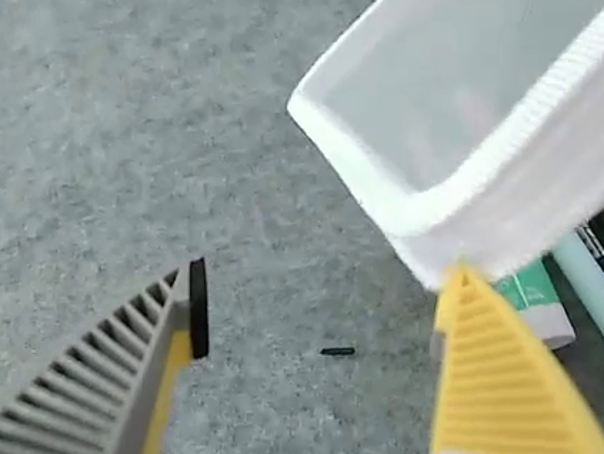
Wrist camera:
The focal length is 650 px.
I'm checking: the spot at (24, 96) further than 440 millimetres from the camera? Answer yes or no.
No
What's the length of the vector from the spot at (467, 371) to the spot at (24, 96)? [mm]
Straight line: 304 millimetres.
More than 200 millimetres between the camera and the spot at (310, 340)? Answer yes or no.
Yes
